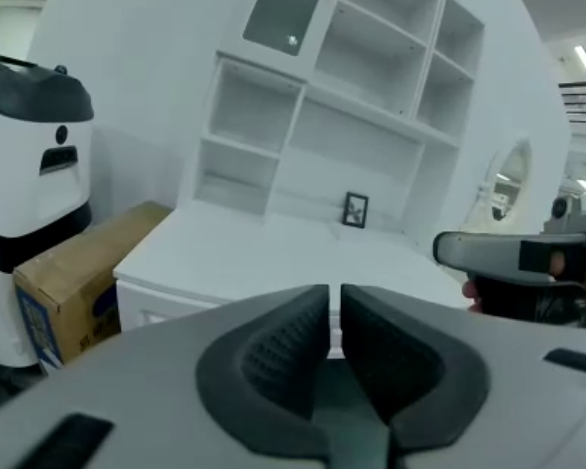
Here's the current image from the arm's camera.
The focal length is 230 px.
What's the front-to-back distance from point (137, 286) to point (365, 118), relative to the camera, in centimetres? Answer in a sentence.
Answer: With point (137, 286) set to zero depth, point (365, 118) sits at 44.9 cm.
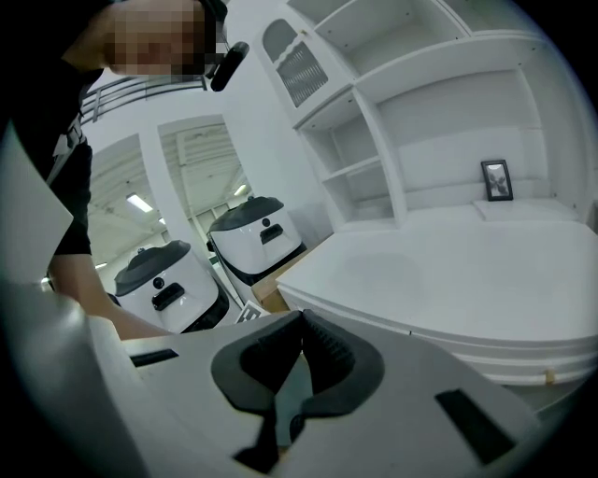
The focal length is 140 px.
What's the front-to-back distance from point (425, 315) to point (178, 186), relative to the camera, in centimetres? Answer in a sentence.
Answer: With point (425, 315) set to zero depth, point (178, 186) sits at 240.0 cm.
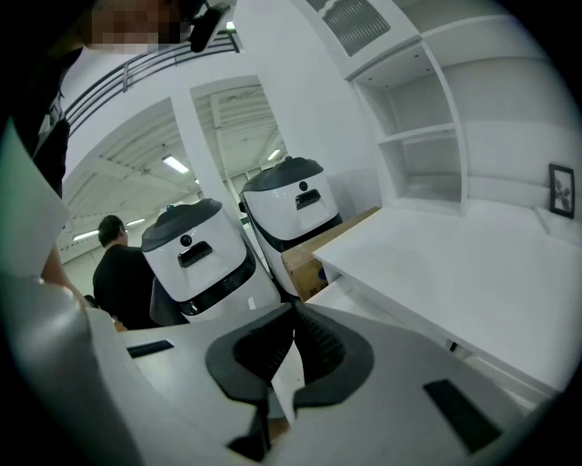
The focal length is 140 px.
What's the front-to-back distance from point (406, 167) to point (233, 216), relative to the camera, in centimetres? Answer in a sentence.
Answer: With point (406, 167) set to zero depth, point (233, 216) sits at 79.3 cm.
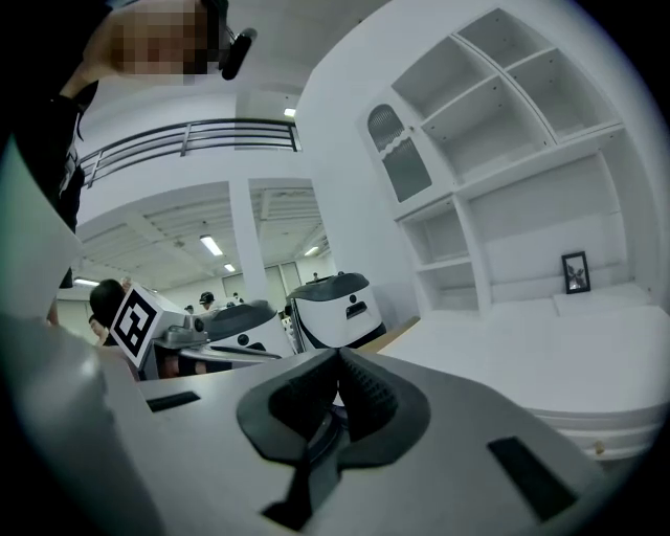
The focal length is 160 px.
What's the front-to-back distance from point (385, 148) to point (451, 296), relative to the camera, in centimetres? Answer in a sentence.
Answer: With point (385, 148) set to zero depth, point (451, 296) sits at 11.7 cm.
